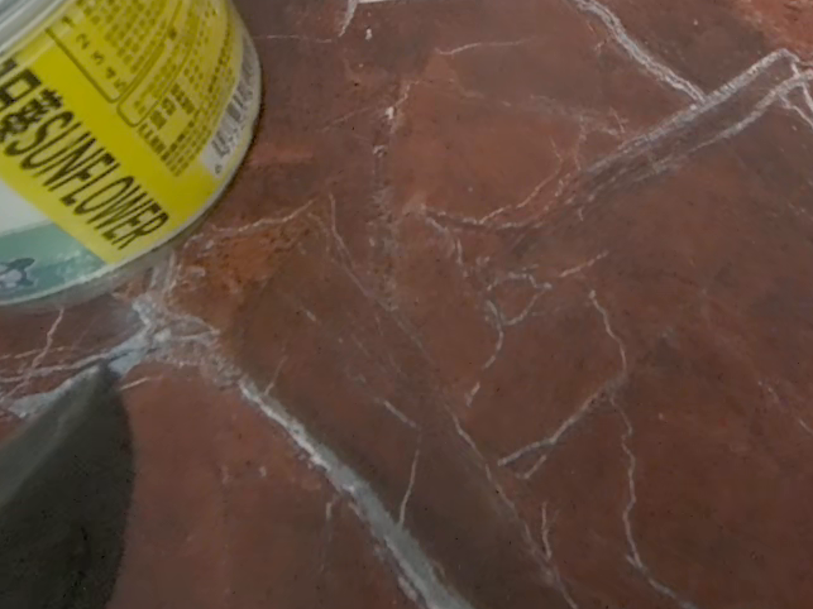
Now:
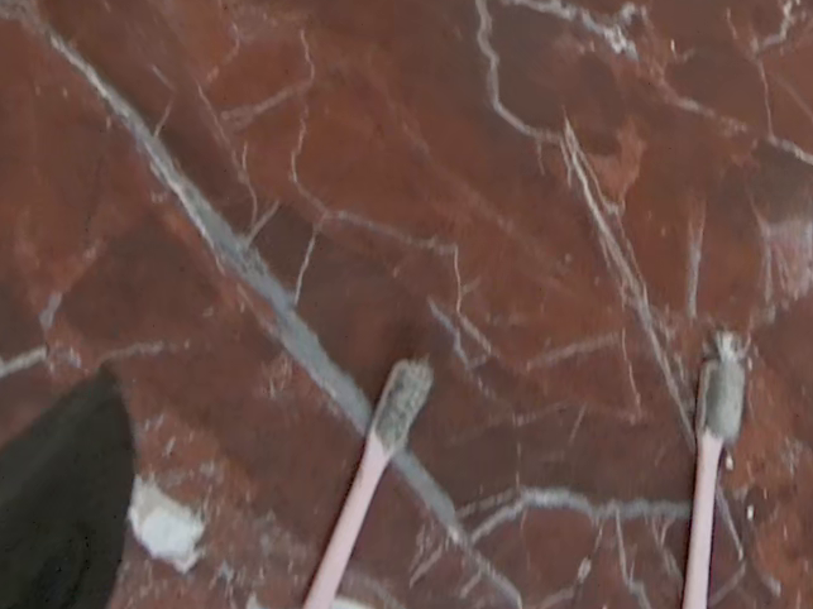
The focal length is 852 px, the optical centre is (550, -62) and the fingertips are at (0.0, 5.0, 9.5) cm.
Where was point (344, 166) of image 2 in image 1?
[717, 519]
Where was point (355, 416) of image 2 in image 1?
out of view
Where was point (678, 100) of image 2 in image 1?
out of view
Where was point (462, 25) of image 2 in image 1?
out of view
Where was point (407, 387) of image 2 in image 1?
out of view
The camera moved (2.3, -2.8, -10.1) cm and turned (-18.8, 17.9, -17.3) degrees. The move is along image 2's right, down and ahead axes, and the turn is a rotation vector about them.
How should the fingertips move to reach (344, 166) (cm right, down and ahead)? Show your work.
Same point in image 1: (717, 519)
Lens distortion: small, but non-square pixels can throw off triangulation
Depth by eye ≈ 27.1 cm
Right of the camera ≈ -6.6 cm
Down from the camera ≈ 6.8 cm
Offset = (right, down, depth) − fingertips = (-6.6, 6.8, 27.1) − (0.0, 5.0, 9.5) = (-6.6, 1.8, 17.6) cm
Would the fingertips close on that exact spot? no
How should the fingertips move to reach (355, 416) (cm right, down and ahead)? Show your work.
Same point in image 1: out of view, so can't triangulate
Depth by eye ≈ 25.1 cm
Right of the camera ≈ -5.8 cm
Down from the camera ≈ 13.2 cm
Offset = (right, down, depth) − fingertips = (-5.8, 13.2, 25.1) − (0.0, 5.0, 9.5) = (-5.8, 8.2, 15.6) cm
Would the fingertips close on that exact spot? no
